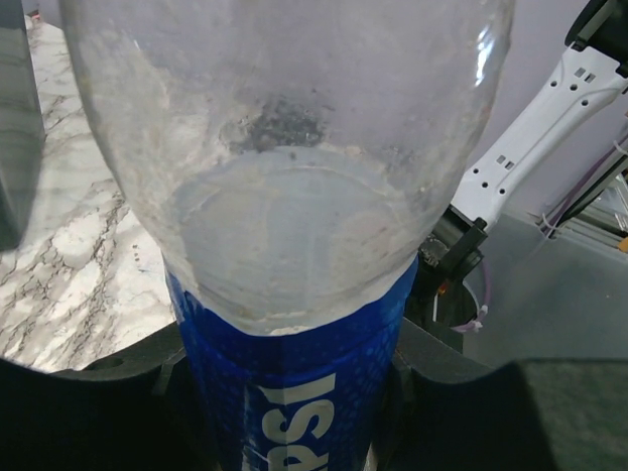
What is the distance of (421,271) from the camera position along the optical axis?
475mm

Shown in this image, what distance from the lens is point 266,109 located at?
61 millimetres

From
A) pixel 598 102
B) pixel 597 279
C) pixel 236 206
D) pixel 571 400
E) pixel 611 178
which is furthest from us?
pixel 597 279

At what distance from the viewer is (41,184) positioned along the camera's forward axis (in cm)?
48.2

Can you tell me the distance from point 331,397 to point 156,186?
4.7cm

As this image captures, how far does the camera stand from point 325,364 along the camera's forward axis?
6.5 cm

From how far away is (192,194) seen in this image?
0.210ft

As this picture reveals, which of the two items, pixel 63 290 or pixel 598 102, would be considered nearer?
pixel 598 102

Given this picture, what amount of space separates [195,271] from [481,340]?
1.713 feet

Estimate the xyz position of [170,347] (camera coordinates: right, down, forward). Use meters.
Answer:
(-0.031, 0.025, 0.086)

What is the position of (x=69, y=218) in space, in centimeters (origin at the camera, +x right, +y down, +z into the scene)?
(-28.7, -2.0, 46.2)

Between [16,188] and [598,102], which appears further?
[16,188]

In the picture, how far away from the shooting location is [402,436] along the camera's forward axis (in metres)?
0.065

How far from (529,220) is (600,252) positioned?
5.78 inches

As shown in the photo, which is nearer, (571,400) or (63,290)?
(571,400)

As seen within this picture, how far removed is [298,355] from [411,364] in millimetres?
24

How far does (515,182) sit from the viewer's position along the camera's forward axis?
1.303 feet

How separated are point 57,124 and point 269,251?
630 mm

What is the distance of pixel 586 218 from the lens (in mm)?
787

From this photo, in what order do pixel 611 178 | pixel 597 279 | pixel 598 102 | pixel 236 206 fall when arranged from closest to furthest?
pixel 236 206, pixel 598 102, pixel 611 178, pixel 597 279

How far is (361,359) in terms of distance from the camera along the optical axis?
0.070 metres

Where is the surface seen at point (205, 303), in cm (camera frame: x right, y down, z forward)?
(-1.8, 1.1, 6.6)

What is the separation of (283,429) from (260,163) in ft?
0.152
